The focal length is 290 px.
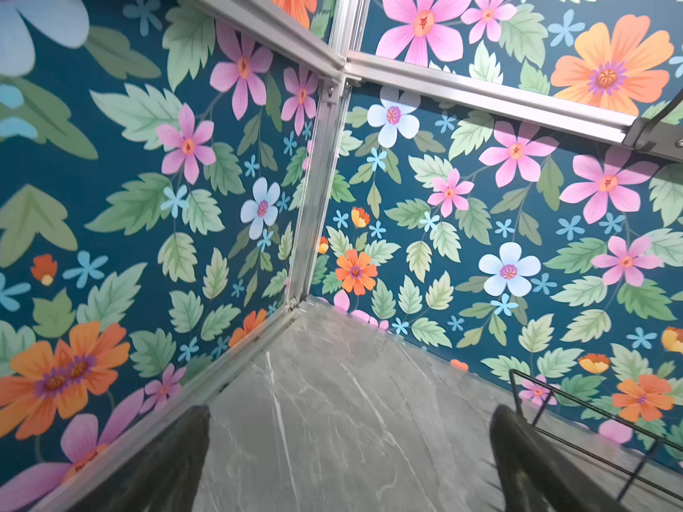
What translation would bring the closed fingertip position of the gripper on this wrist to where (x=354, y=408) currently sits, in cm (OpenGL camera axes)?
(1.6, -13.9, -28.7)

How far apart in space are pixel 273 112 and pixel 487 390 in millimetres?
520

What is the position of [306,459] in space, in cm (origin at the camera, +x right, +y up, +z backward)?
(-3.8, -20.8, -31.1)

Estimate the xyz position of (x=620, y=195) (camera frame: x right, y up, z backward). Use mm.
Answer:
(381, 78, -378)

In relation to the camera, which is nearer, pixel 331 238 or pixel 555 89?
pixel 555 89

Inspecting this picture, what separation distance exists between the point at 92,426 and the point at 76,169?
246mm

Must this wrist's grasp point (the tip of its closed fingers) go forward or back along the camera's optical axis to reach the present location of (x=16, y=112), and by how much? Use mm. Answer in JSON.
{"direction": "forward", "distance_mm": 90}

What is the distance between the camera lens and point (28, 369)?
23.4cm

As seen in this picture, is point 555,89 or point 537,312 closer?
point 555,89

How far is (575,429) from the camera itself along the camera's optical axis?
1.441ft

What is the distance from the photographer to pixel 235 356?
0.447 meters

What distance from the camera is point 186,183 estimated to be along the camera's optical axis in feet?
1.013

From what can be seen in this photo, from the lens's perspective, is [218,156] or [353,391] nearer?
[218,156]

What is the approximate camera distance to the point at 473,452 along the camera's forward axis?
0.363 meters

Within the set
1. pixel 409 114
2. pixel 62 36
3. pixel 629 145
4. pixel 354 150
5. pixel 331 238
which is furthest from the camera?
pixel 331 238

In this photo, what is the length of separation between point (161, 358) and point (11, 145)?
248mm

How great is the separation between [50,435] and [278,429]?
0.675 ft

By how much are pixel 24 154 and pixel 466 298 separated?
53.9 centimetres

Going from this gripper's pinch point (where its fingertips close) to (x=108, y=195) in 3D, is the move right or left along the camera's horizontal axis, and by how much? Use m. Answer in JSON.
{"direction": "left", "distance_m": 0.196}

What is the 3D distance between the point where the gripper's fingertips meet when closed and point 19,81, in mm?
264

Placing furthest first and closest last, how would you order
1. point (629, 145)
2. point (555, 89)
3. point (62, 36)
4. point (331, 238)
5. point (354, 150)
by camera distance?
1. point (331, 238)
2. point (354, 150)
3. point (555, 89)
4. point (629, 145)
5. point (62, 36)

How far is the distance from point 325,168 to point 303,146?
0.052 meters

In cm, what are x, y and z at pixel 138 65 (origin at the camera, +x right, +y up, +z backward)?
(-16.0, 14.1, -23.4)

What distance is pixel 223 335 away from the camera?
46.1cm

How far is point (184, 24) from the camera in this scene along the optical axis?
0.253 meters

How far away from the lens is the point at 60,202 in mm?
218

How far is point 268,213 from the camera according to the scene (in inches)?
18.09
